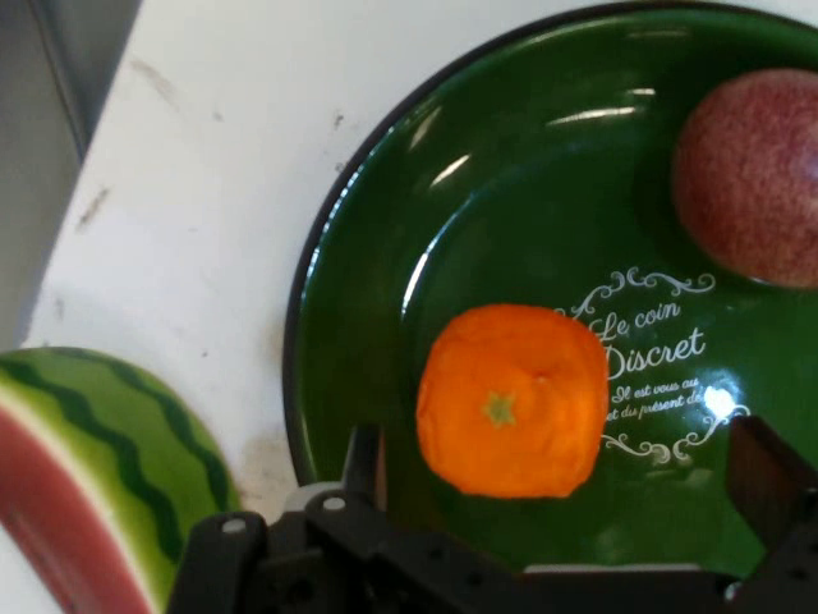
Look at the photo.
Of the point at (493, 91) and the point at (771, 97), the point at (771, 97) is higher.
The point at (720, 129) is 5 cm above the table.
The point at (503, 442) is 5 cm above the table.
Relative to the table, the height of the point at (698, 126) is 4 cm.
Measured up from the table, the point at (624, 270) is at 0 cm.
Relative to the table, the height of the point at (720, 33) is 3 cm.
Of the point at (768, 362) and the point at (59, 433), the point at (768, 362) is lower.
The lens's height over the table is 27 cm.
